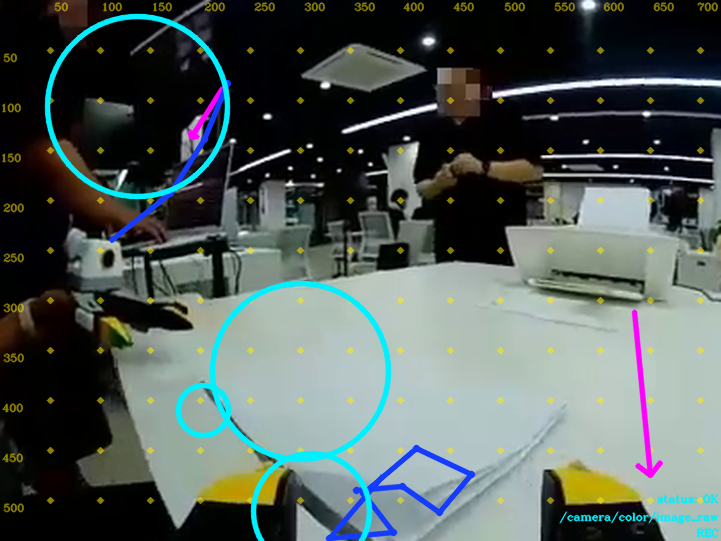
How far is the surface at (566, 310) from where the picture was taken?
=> Approximately 0.613 meters.
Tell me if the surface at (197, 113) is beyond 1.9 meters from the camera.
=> No.
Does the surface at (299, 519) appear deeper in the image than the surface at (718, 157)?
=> No.
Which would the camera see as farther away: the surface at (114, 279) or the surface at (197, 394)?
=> The surface at (114, 279) sits farther back.
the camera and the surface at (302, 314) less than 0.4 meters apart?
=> No.
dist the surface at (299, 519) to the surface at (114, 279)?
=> Best guess: 0.390 meters.
